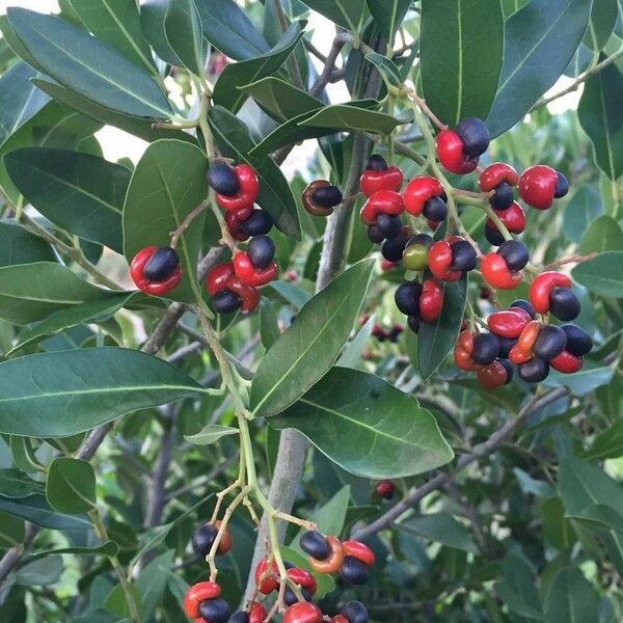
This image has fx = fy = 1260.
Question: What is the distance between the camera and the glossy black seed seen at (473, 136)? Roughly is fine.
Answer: 0.28 m

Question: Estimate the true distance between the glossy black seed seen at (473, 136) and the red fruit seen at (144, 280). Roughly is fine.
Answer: 0.08 m

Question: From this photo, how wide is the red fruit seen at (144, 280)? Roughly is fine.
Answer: 0.01 m

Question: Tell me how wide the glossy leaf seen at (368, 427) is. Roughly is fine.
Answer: 0.02 m

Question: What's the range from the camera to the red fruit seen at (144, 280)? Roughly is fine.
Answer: 0.28 m

